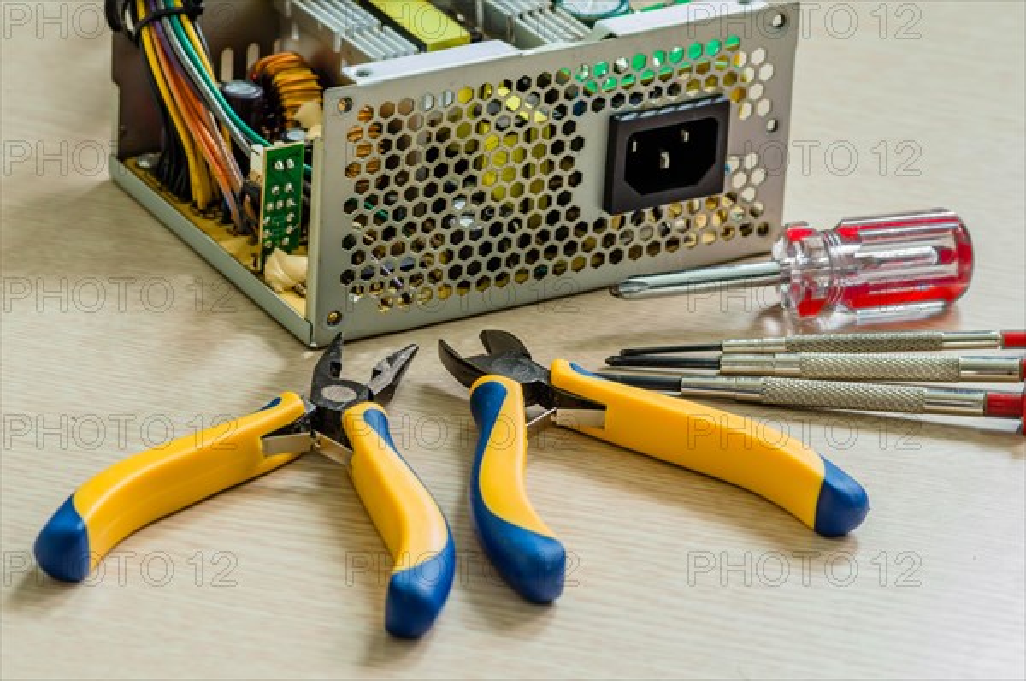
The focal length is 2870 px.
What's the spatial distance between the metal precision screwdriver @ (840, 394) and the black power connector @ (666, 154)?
8.6 centimetres.
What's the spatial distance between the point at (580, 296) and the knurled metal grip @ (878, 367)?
8.1 centimetres.
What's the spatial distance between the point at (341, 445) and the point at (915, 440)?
12.8 centimetres.
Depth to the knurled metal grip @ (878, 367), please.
64.6 centimetres.
